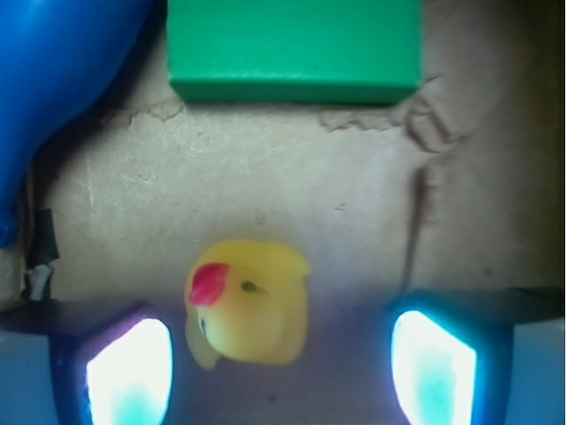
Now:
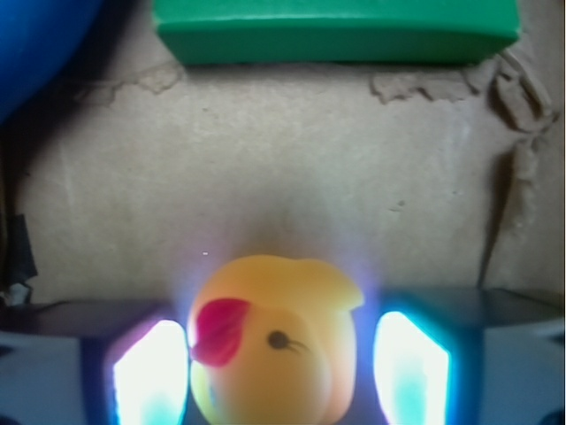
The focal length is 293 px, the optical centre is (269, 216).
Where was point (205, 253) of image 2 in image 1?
[197, 240]
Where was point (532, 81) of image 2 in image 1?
[441, 114]
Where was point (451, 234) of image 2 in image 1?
[381, 227]
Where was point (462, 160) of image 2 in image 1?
[388, 173]
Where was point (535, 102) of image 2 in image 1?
[442, 130]
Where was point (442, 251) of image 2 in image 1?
[375, 239]
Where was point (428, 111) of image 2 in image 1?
[362, 137]
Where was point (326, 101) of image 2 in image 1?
[288, 129]
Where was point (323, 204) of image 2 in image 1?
[286, 204]
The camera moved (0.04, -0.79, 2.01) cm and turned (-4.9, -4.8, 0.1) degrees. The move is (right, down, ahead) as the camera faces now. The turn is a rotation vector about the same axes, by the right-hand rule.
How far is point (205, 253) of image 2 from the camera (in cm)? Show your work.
In image 1: (197, 240)
Lens distortion: small
With the camera's turn undone = (197, 240) rotated by (4.9, 4.8, -0.1) degrees = (223, 215)
Shift in y = 215 - 253 = -38 px
Pixels from centre = 215 - 216 = -1 px
Depth = (focal length · move down - pixels from centre · move ahead) / shift = (293 · (-0.79) - (-1) · 2.01) / (-38) = (-231.47 - (-2.01)) / (-38) = -229.46 / (-38) = 6.0 cm
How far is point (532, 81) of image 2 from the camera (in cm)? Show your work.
In image 1: (441, 114)
Lens distortion: too large to triangulate
Depth by eye ≈ 5.9 cm
